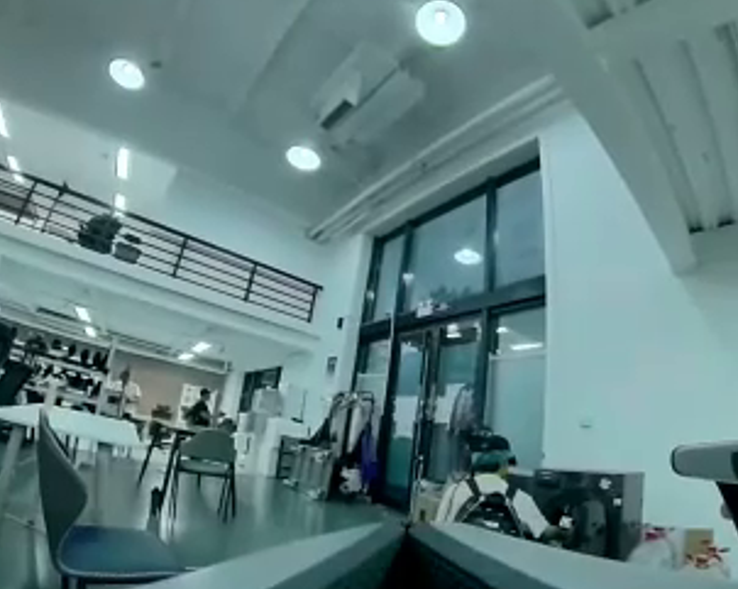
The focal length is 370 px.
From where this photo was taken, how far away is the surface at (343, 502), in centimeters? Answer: 419.9
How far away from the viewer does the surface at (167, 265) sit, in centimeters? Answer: 559.1
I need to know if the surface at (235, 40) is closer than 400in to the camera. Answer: yes
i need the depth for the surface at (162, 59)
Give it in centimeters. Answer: 482.6
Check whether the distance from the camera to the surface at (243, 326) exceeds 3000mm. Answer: yes
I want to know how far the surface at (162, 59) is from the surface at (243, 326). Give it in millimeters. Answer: 4347
